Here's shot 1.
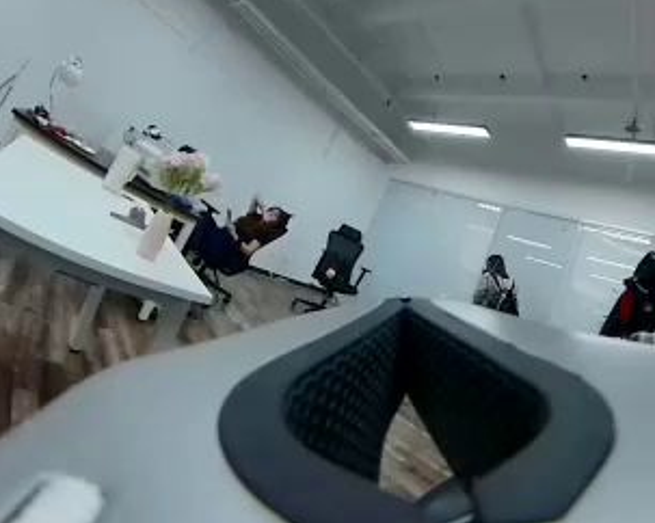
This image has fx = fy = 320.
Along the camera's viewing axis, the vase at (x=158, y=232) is 85 centimetres out.
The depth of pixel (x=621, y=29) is 171 centimetres.
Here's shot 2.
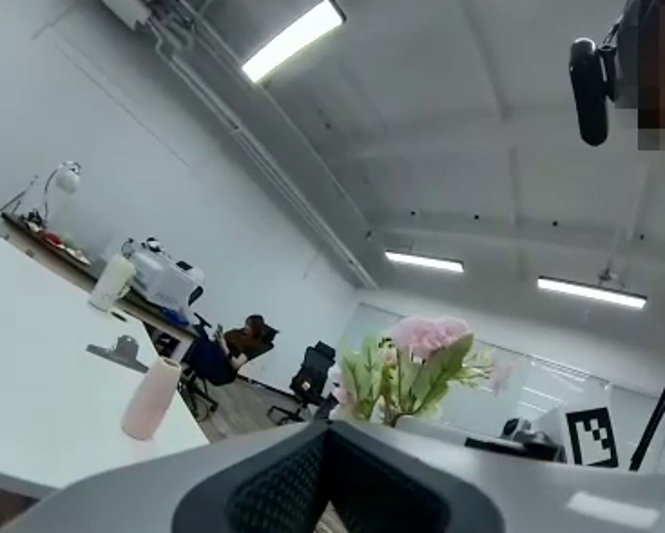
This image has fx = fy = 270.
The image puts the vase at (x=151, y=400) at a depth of 33 centimetres.
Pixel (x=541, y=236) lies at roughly 310 centimetres from the camera.
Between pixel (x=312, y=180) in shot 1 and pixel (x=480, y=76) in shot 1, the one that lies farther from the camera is pixel (x=312, y=180) in shot 1.
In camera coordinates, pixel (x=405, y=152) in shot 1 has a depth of 571 centimetres.
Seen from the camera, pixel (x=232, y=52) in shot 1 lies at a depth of 363 centimetres.
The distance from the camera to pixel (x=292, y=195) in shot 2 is 394 centimetres.
